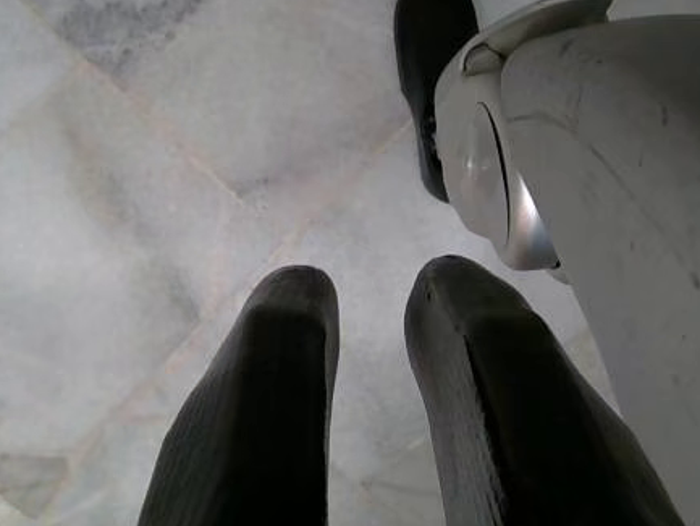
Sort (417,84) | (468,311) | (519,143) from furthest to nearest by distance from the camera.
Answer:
(417,84) → (519,143) → (468,311)

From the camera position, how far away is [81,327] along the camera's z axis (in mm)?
689

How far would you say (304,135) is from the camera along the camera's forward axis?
62.0 cm

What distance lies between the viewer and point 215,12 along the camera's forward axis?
0.59 metres

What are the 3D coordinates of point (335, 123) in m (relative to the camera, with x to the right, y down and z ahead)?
(-0.014, -0.131, 0.616)

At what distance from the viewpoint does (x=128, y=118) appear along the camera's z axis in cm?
61.7

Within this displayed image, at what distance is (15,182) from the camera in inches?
25.17

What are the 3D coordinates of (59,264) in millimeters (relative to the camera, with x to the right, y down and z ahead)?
(-297, 1, 667)

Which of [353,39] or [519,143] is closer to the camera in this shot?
[519,143]

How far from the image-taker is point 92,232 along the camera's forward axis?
655mm

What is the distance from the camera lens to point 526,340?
7.2 cm

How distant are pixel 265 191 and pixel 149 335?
0.20 metres

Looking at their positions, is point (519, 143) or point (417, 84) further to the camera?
point (417, 84)

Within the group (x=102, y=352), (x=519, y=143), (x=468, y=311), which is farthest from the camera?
(x=102, y=352)

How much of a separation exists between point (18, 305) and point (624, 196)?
2.233 feet

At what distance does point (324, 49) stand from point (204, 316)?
11.49 inches

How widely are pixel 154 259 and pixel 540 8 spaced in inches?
19.42

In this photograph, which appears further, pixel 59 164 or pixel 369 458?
pixel 369 458

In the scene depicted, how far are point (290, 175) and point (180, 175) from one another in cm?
10.7

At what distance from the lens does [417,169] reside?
630 mm

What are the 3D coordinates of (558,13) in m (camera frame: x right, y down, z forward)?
(0.082, -0.098, 0.258)

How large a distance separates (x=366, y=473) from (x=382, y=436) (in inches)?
1.97

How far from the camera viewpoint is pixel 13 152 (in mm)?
630
